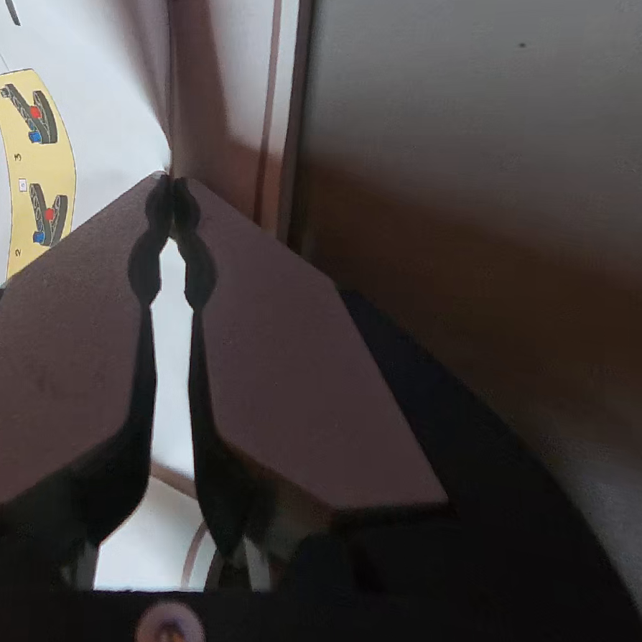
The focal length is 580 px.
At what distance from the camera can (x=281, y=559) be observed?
0.080m

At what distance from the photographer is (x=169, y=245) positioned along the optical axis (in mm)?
149

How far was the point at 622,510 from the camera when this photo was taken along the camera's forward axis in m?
0.108

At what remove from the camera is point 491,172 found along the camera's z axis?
0.113 meters

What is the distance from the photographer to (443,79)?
117 mm

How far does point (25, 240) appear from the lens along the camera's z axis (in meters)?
0.185

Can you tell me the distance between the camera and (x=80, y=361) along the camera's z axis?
0.077 metres
